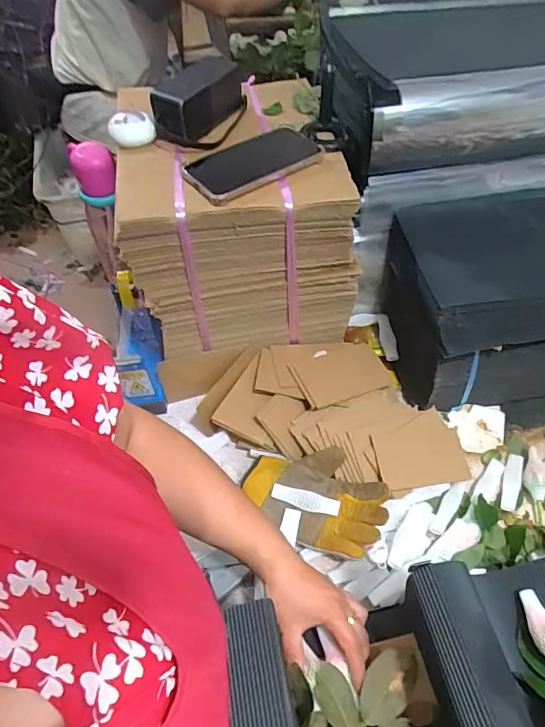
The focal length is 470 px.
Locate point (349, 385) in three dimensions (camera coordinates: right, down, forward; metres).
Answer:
(0.119, 0.037, 0.707)

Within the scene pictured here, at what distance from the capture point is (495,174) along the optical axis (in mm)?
766

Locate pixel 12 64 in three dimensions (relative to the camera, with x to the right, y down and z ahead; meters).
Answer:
(-1.069, -1.219, 2.179)

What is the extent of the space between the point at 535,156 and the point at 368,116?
13.05 inches

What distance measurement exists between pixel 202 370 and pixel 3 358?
436mm

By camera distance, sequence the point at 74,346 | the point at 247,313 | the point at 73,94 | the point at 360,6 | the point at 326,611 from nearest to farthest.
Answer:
the point at 74,346 < the point at 326,611 < the point at 247,313 < the point at 360,6 < the point at 73,94

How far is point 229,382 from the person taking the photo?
69.3cm

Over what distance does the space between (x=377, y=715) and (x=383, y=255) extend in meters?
0.645

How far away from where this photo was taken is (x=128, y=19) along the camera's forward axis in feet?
3.917

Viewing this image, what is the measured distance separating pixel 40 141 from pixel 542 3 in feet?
6.737

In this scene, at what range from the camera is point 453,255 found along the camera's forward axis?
0.652 meters

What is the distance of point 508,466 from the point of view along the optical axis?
2.136 ft

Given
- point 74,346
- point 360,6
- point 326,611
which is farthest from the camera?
point 360,6

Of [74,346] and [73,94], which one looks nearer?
[74,346]

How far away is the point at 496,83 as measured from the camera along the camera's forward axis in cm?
58.2

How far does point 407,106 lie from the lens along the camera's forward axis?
60.8 cm

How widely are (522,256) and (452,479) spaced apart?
32.5 cm

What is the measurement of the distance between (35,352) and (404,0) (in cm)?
78.0

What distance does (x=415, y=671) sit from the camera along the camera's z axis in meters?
0.402

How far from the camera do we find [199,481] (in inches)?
17.65

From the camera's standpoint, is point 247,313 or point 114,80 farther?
point 114,80

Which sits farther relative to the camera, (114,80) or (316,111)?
(114,80)

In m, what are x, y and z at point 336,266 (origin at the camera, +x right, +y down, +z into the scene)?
(0.091, -0.132, 0.664)
